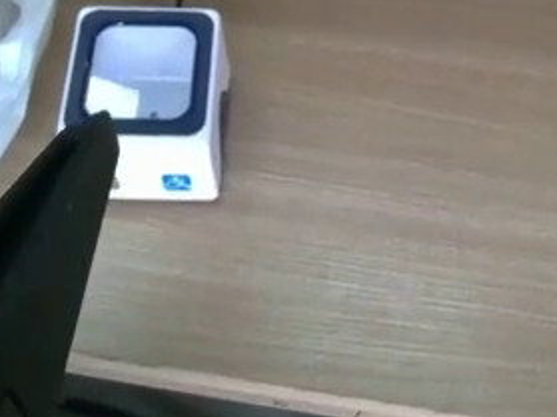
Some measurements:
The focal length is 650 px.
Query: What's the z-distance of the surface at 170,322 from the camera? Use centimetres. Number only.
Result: 40.4
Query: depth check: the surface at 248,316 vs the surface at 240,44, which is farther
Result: surface at 240,44
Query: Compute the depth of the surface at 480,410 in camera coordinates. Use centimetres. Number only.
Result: 38.1
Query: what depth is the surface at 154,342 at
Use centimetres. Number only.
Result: 39.8
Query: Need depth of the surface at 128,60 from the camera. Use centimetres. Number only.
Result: 41.4
